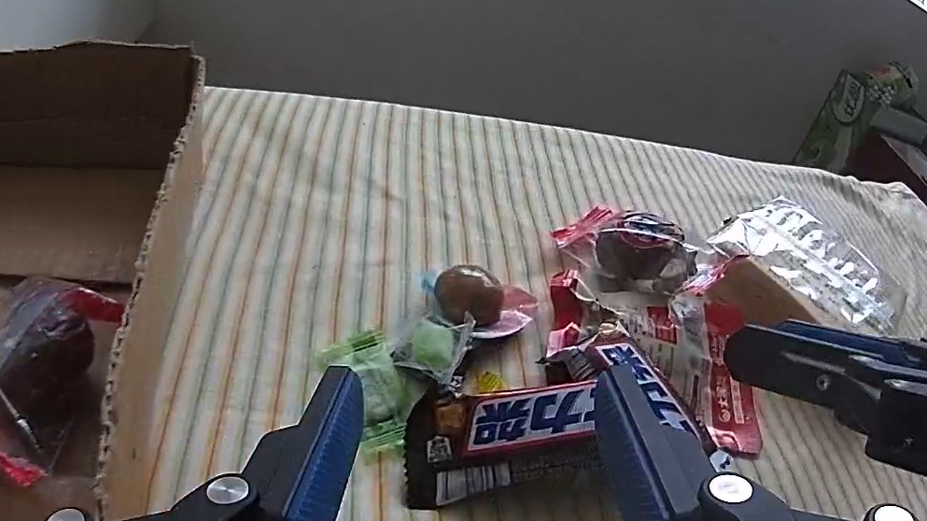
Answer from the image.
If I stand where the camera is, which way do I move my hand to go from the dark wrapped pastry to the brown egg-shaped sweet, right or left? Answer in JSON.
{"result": "right"}
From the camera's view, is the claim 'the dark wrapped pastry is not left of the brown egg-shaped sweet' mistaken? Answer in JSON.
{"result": "yes"}
